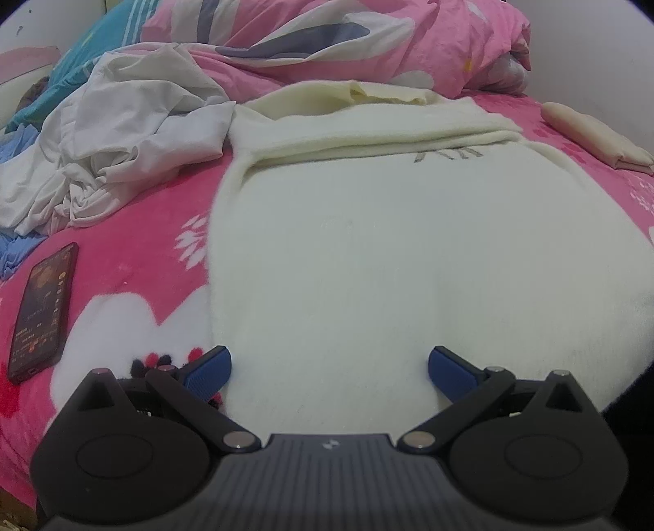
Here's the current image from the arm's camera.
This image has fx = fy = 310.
Can you tell how far the cream sweater located at 388,262 is from the camera? Give it in centimeters. Digits only.
19.9
Quick one: the spot at pixel 370,47 or the spot at pixel 239,315, which is farther out from the camera?
spot at pixel 370,47
Is the spot at pixel 522,369 nearer the camera than the spot at pixel 363,117, or is it the reverse?
spot at pixel 522,369
Find the real distance, not the image one, between the cream sweater located at 388,262 and the spot at pixel 522,369. Give it in centimeters. Digits only.
11.0
Is the spot at pixel 339,235 more remote from the camera than the spot at pixel 265,63? Write 1 for yes and 0 for no.
0
how far away is the spot at pixel 485,294 from the camera in this shot
Give it in centimeters. Digits only.
17.5
